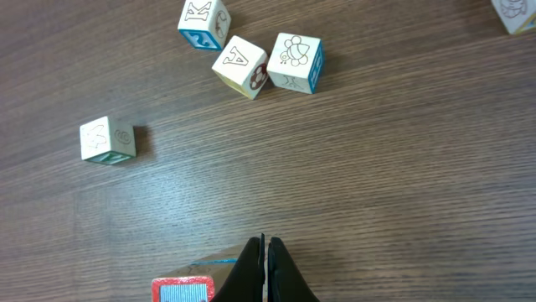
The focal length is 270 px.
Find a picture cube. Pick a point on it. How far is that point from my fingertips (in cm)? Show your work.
Where the fingertips would meet: pixel (264, 250), depth ≈ 9.5 cm
Picture cube: pixel (106, 134), depth ≈ 21.7 cm
Forward = object depth − fingertip depth = 21.7 − 9.5 = 12.2 cm
Right of the fingertips ≈ -12.7 cm
Down from the fingertips ≈ -4.7 cm
Distance = √(forward² + right² + down²) = √(12.2² + (-12.7)² + (-4.7)²) = 18.2 cm
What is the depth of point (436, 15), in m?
0.20
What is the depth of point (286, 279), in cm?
6.4
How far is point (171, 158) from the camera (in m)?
0.23
